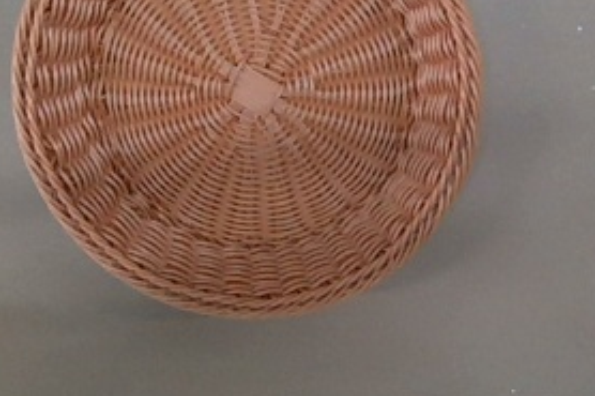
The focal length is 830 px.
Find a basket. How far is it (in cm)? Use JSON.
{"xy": [247, 50], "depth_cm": 55.4}
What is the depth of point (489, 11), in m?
0.567
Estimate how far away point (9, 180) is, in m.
0.583
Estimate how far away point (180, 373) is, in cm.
62.2
